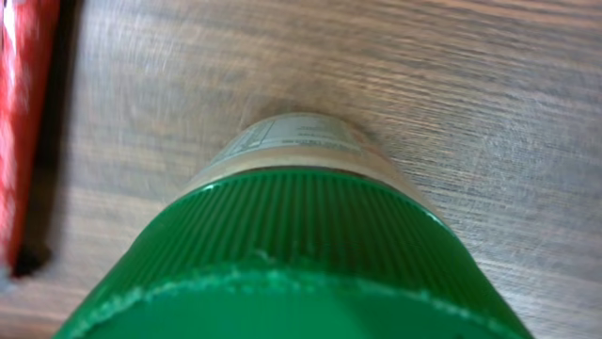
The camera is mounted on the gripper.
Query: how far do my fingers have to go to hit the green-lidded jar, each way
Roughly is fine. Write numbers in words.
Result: Right by zero centimetres, up by four centimetres and back by four centimetres.
